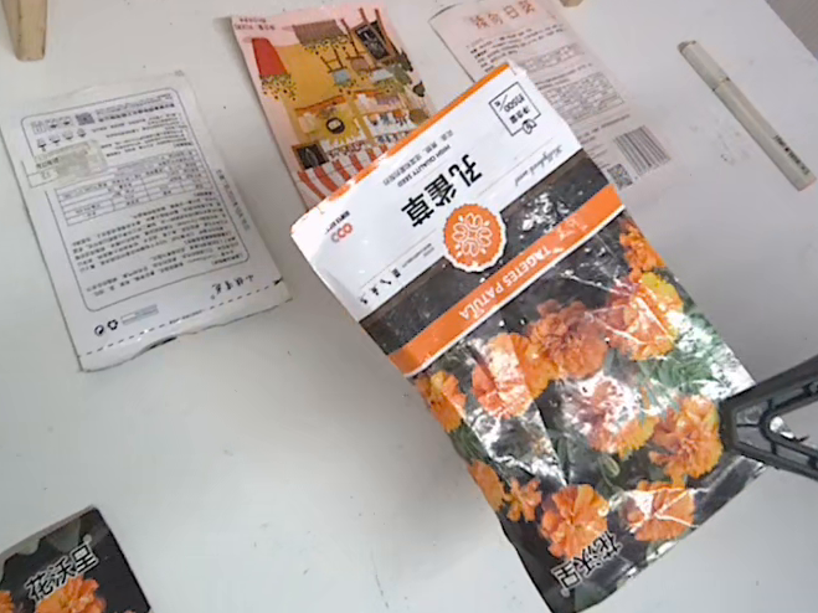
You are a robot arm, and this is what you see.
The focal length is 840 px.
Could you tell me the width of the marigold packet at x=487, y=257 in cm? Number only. 10.1
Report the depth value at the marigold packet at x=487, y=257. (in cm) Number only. 30.7
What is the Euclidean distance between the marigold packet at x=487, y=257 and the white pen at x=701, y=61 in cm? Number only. 40.8
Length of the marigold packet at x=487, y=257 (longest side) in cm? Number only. 16.3
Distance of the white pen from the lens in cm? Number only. 63.0
